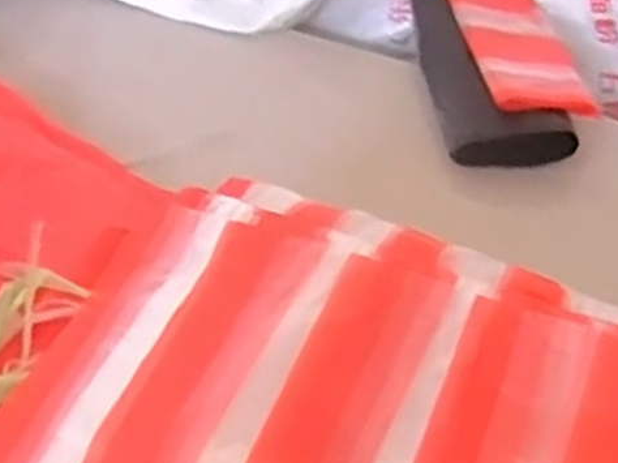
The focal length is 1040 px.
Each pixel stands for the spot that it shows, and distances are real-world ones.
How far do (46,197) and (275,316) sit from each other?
239mm

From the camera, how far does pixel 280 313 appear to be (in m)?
0.537

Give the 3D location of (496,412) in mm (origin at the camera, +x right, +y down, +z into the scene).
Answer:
(93, 90, 509)

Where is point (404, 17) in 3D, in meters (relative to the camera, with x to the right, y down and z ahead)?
(0.083, -0.186, 0.895)

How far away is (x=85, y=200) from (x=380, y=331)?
268 mm

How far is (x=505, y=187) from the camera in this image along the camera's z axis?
2.529 ft

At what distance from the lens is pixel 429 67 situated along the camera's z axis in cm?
82.3

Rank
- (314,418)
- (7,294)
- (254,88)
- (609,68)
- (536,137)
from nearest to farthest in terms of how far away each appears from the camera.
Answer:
(314,418)
(7,294)
(536,137)
(609,68)
(254,88)

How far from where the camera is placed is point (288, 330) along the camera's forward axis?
530mm

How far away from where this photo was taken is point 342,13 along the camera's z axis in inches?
36.21

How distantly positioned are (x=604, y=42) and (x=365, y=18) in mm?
210

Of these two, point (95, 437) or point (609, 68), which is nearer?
point (95, 437)

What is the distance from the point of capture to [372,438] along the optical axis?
0.508 metres

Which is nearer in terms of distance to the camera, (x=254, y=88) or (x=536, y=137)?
(x=536, y=137)

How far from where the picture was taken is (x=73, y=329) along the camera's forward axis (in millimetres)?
568

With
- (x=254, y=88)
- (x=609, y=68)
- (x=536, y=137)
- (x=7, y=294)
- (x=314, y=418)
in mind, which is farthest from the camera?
(x=254, y=88)

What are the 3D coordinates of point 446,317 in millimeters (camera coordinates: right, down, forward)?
(71, 45, 531)

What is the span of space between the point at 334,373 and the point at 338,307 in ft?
0.116

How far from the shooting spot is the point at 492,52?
79.3 cm

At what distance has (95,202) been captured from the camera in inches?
27.87

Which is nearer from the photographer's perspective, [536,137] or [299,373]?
[299,373]

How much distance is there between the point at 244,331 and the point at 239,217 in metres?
0.079

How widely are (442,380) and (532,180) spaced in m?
0.290
